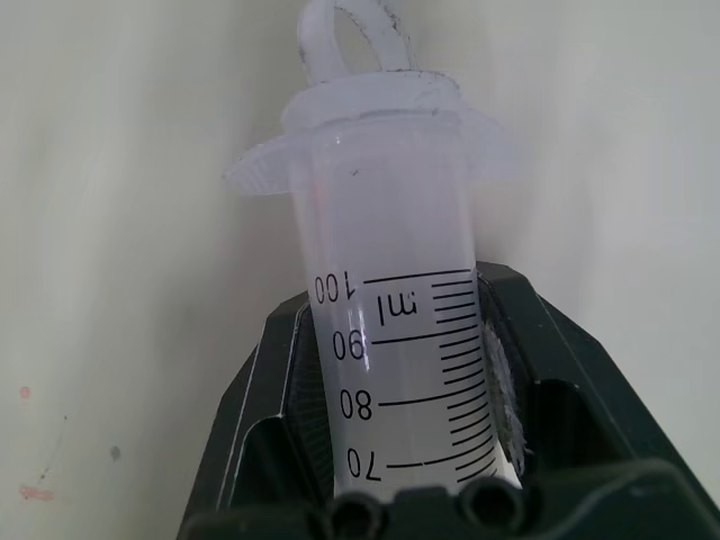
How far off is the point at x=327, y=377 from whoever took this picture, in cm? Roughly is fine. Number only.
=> 8
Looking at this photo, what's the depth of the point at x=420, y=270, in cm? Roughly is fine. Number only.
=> 8
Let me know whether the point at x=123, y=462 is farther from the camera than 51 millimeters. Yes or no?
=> yes
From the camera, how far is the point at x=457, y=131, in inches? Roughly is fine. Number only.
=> 3
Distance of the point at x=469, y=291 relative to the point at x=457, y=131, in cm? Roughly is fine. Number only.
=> 3
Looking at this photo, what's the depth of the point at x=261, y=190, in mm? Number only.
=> 93
